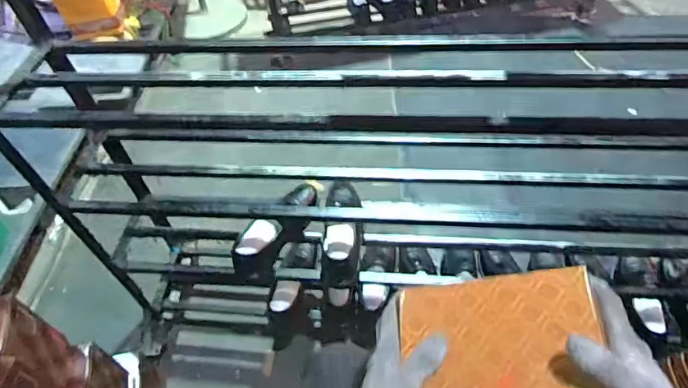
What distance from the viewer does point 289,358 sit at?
4.298ft

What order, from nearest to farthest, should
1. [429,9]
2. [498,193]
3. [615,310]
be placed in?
[615,310] < [498,193] < [429,9]

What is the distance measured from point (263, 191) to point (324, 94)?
2.314 feet

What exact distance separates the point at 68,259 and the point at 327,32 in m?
1.637

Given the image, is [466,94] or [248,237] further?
[466,94]

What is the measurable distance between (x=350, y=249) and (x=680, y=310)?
78.8 centimetres

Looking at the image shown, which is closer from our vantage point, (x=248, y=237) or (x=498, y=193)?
(x=248, y=237)

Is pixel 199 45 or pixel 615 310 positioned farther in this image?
pixel 199 45

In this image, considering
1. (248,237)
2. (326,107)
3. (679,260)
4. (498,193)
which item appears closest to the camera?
(248,237)

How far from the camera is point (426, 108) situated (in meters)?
2.230

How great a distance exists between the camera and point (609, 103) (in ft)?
6.605

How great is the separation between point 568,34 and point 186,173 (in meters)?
2.216

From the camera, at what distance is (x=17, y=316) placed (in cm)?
79.9

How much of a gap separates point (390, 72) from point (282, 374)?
915 millimetres

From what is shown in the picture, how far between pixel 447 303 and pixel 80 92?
886 millimetres

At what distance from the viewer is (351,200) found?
1154mm

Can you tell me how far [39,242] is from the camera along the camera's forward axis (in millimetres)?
1599

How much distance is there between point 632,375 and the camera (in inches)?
15.09

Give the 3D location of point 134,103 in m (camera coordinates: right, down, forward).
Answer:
(-0.944, -0.408, 2.080)

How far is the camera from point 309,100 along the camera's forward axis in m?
2.085

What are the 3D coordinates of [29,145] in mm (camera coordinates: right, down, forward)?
(-1011, -154, 1484)

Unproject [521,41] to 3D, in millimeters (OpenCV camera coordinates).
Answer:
(964, -826, 2506)

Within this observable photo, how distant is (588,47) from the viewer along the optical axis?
230.3 centimetres
